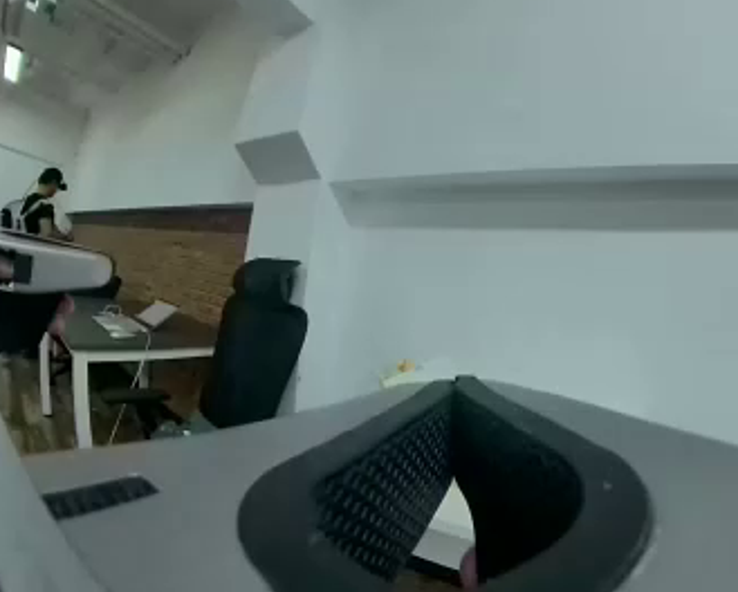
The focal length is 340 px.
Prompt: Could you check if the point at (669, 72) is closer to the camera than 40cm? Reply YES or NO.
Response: NO

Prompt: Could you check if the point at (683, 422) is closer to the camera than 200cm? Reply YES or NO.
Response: YES

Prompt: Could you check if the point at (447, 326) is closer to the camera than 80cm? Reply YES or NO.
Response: NO

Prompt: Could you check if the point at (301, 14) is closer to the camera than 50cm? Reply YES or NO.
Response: NO

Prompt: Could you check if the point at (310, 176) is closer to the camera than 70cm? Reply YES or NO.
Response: NO

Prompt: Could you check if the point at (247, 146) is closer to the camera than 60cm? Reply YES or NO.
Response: NO

